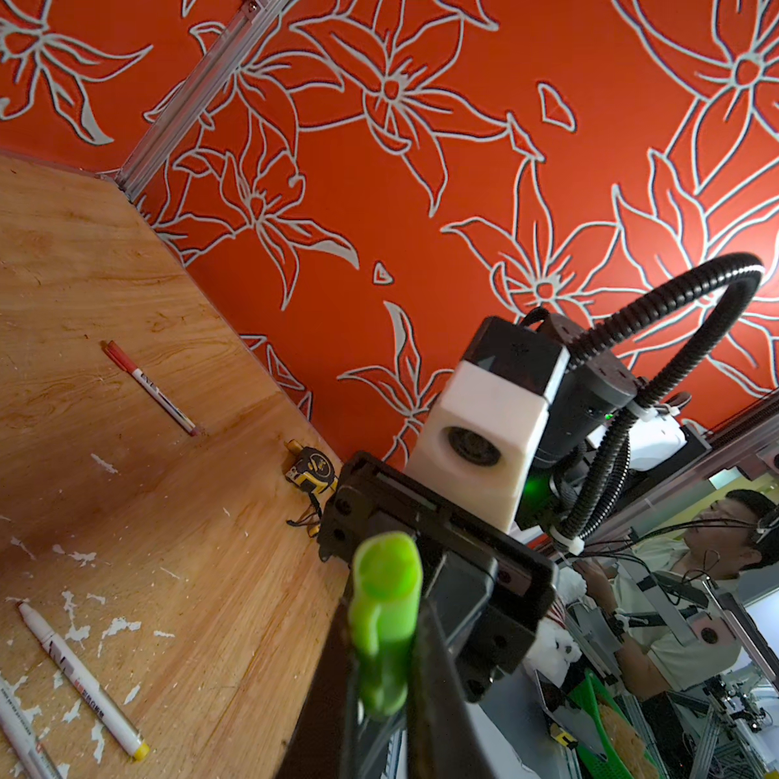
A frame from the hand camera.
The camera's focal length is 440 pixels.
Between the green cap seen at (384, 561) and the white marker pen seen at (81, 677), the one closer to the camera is the green cap.
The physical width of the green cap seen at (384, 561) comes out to 1.2 centimetres.
